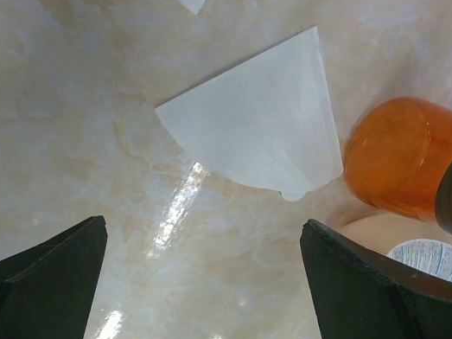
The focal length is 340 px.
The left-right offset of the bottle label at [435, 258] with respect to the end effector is 187 mm right.
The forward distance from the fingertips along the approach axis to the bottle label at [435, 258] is 47 mm.
